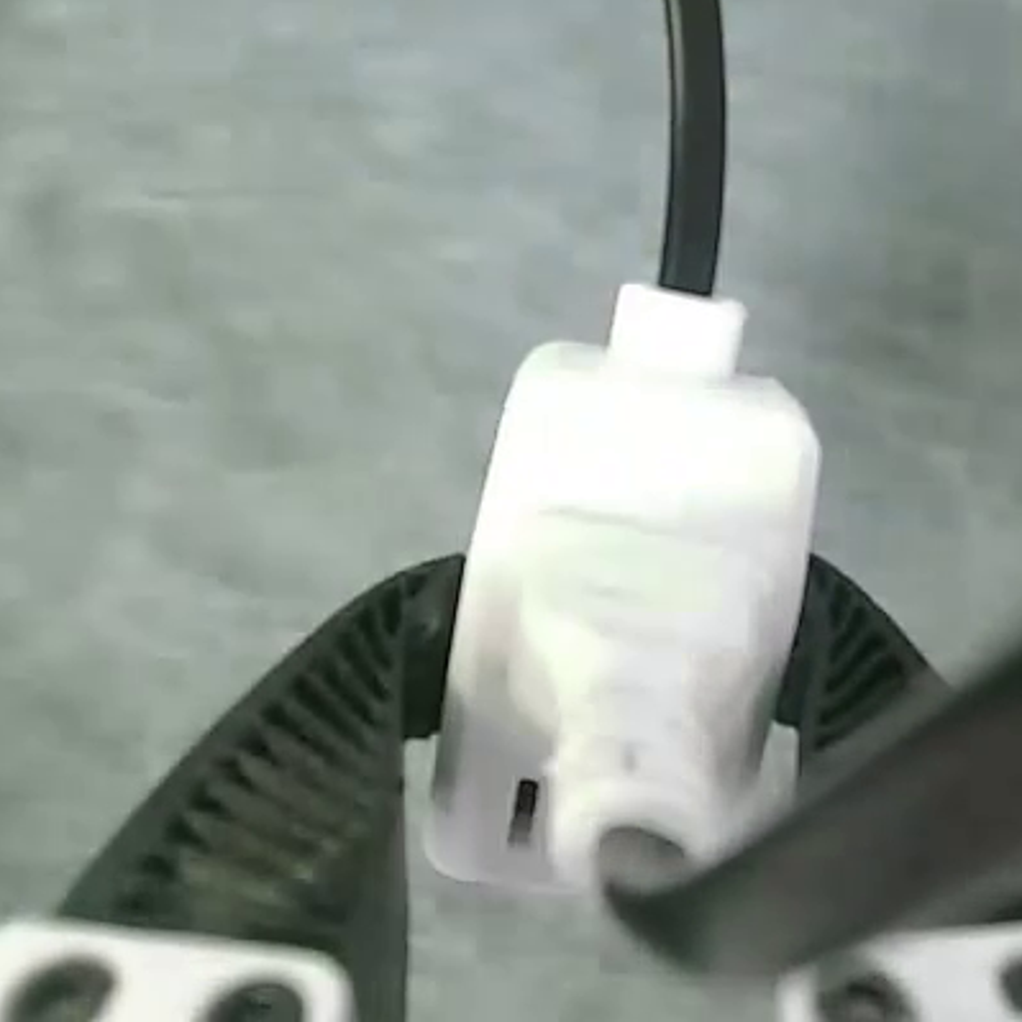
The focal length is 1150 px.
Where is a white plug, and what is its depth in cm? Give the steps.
Position in the image: (631, 592)
Opposite edges: (468, 566), (796, 626)
Span in the image = sqrt((796 - 468)**2 + (626 - 566)**2) = 333 px
Actual span ~ 3.3 cm
Depth = focal length * actual span / span in the image = 1150 * 3.3 / 333 = 11.4 cm
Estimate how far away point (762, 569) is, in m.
0.115
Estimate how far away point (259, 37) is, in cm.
20.3
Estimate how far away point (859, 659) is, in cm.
11.2
